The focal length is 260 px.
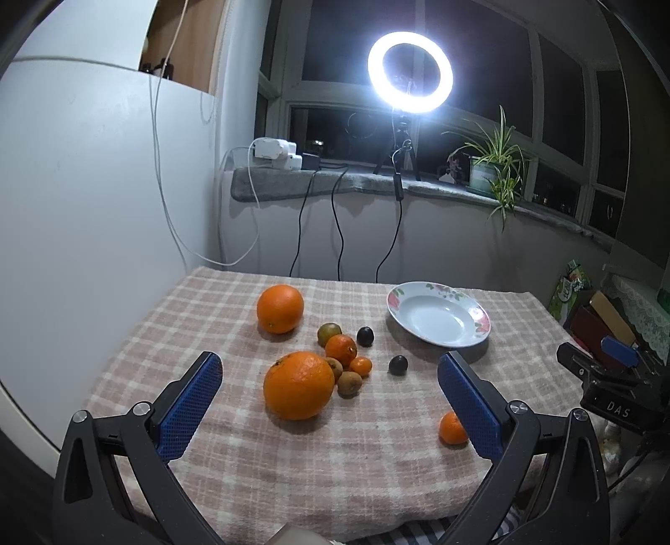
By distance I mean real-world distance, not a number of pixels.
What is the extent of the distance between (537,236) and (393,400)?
77.0cm

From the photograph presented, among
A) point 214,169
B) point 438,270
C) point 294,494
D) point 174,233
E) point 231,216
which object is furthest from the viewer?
point 438,270

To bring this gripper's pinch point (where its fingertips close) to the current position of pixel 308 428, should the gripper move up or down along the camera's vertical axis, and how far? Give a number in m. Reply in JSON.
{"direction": "down", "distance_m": 0.116}

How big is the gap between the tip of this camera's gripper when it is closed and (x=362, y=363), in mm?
183

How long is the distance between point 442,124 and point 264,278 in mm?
1316

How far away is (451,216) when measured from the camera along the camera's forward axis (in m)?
0.63

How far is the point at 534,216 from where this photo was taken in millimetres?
607

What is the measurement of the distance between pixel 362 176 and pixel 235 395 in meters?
0.54

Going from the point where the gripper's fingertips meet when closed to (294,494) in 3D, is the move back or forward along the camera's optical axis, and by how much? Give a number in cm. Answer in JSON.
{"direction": "forward", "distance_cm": 2.9}

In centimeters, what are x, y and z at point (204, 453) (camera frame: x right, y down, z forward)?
(-11.8, 16.4, 17.9)

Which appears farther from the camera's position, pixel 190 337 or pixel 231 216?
pixel 231 216

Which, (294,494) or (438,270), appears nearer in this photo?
(294,494)

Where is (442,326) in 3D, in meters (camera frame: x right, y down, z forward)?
(0.184, 0.079, 0.389)

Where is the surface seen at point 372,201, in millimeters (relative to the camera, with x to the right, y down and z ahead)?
(107, -195, 621)

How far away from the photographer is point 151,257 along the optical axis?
0.36m

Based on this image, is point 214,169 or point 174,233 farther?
point 214,169

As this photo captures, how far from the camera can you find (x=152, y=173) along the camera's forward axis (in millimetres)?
328

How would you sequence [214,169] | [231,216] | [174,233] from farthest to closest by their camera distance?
1. [231,216]
2. [214,169]
3. [174,233]

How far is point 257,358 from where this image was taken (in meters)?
0.31

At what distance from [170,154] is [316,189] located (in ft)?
1.16

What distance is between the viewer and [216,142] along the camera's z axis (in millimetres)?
542

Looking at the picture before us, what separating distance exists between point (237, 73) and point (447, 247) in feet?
2.60

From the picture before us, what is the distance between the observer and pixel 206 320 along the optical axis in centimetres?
36.7

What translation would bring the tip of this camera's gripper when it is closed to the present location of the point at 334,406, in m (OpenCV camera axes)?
(0.005, 0.104, 0.126)

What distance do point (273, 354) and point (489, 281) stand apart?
71.5 centimetres

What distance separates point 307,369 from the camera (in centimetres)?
22.8

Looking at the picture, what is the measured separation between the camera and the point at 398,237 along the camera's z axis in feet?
2.18
